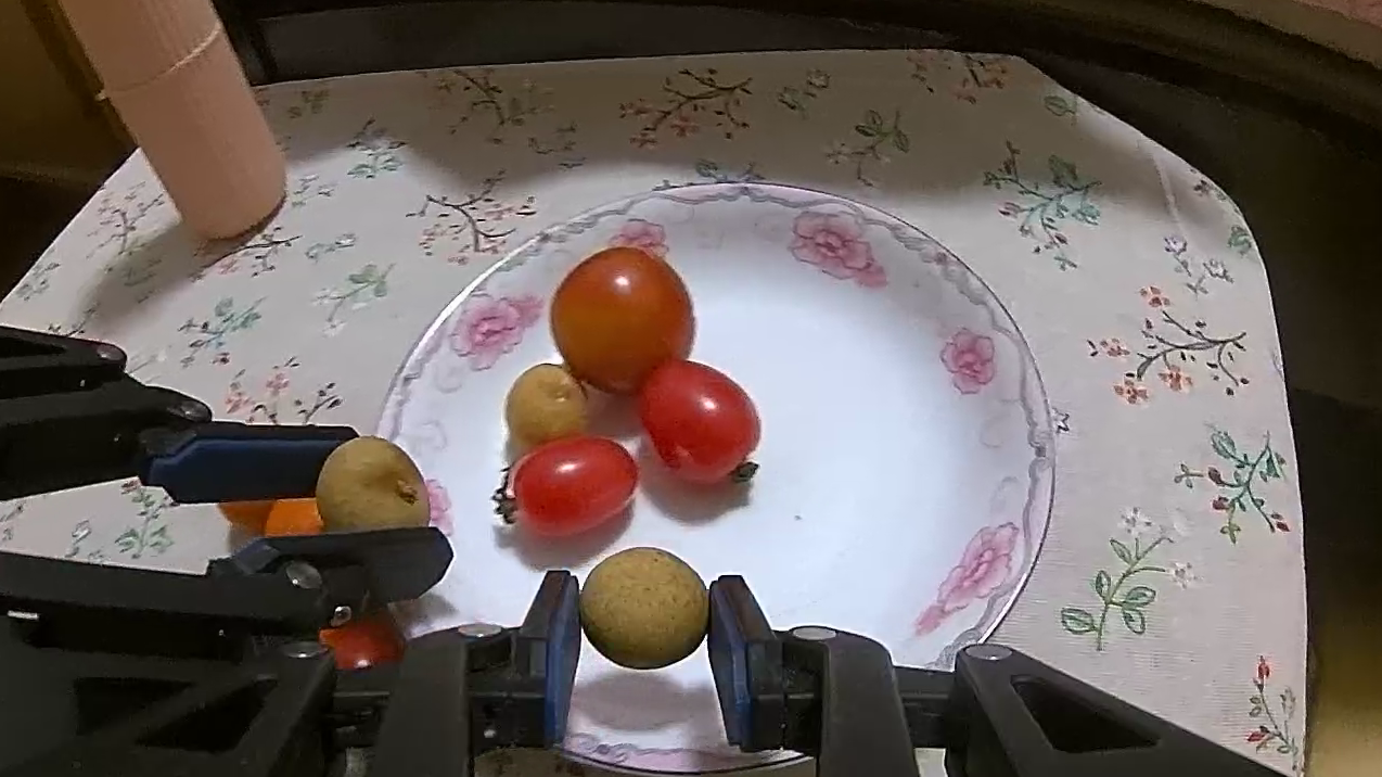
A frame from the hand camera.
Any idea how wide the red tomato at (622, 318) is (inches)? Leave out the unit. 1.6
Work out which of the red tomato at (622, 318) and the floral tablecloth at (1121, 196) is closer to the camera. red tomato
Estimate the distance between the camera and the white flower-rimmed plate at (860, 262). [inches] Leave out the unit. 9.5
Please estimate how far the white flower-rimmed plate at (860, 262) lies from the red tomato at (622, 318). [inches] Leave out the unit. 3.1
